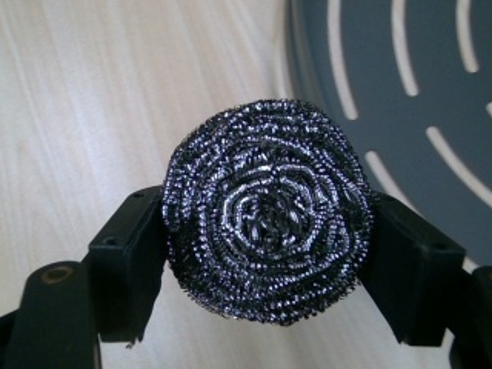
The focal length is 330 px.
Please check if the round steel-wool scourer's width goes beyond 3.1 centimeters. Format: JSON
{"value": true}

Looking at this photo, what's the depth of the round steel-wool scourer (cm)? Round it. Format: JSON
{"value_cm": 7}

